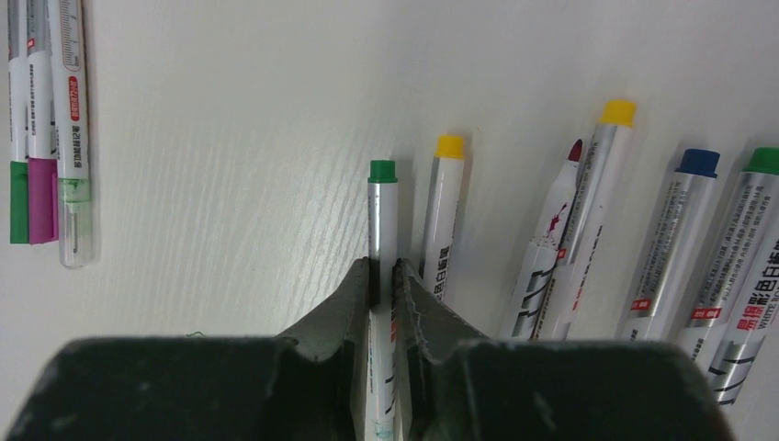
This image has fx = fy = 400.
**Question:** Along the approach direction, how far must the gripper still advance to reach the yellow cap at [620, 107]?
A: 1.0 inches
B: 0.5 inches
C: 3.5 inches
D: 1.8 inches
**Answer:** A

**Question:** Does reaching the yellow cap at [620, 107] mean moving the hand left or right?
A: left
B: right
**Answer:** B

**Question:** Is the gap between the fingertips and the green cap at [763, 163] smaller than 2 inches?
A: Yes
B: No
**Answer:** B

